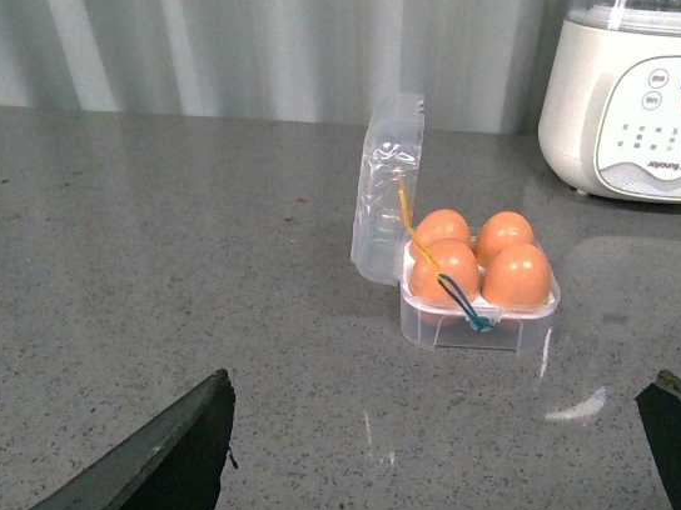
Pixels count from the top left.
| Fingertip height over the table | 0.134 metres. |
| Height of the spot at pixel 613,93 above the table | 0.117 metres. |
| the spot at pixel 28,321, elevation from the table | 0.000 metres. |
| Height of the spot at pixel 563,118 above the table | 0.079 metres. |
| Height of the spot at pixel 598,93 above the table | 0.113 metres. |
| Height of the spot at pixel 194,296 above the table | 0.000 metres. |
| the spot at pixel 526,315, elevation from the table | 0.032 metres. |
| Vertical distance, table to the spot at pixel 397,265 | 0.054 metres. |
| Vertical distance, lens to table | 0.206 metres. |
